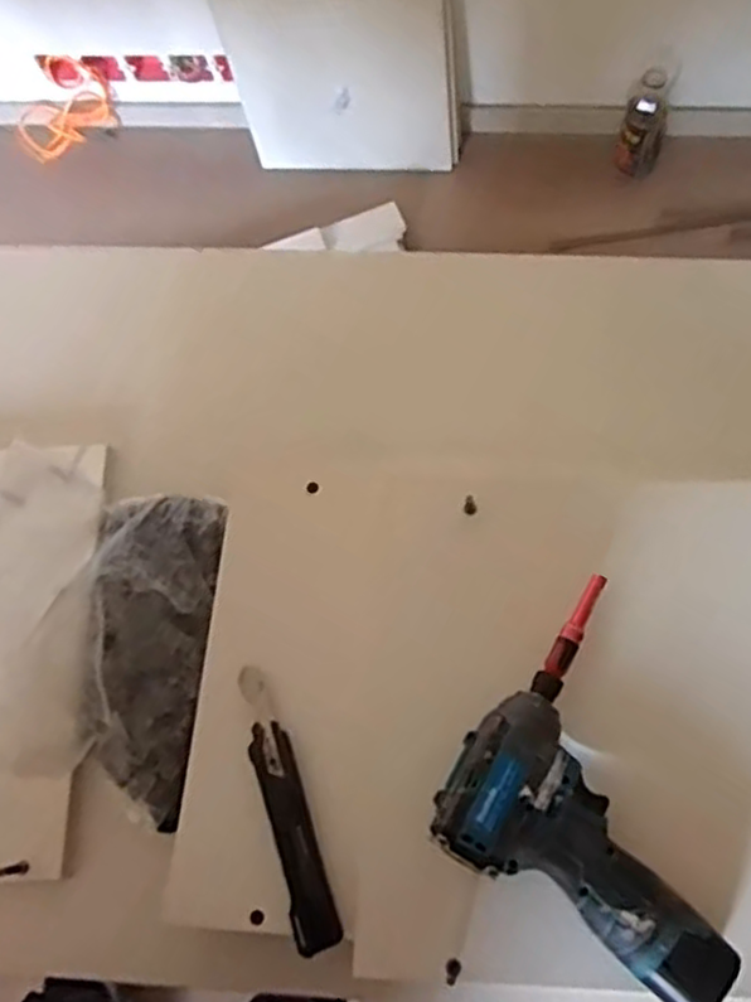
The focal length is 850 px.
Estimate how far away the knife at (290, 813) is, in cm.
59.0
